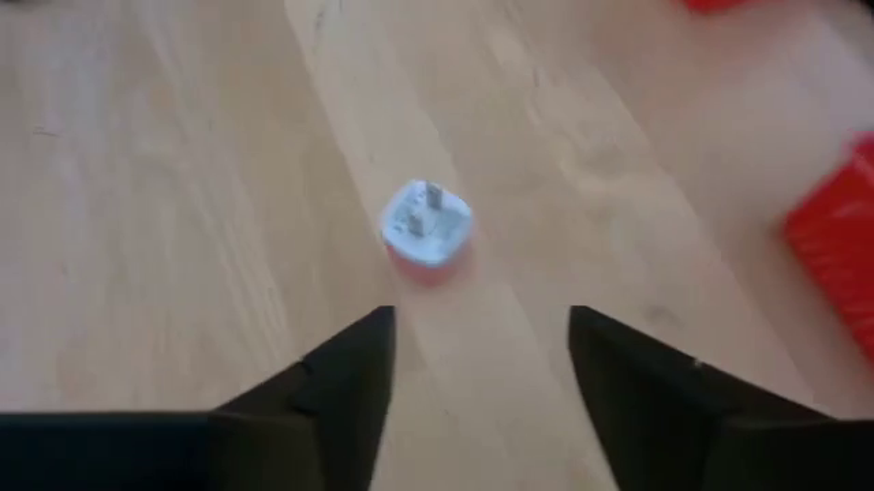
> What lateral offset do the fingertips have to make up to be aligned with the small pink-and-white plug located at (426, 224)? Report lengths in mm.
15 to the left
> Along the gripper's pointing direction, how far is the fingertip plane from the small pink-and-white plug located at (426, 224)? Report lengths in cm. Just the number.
6.0
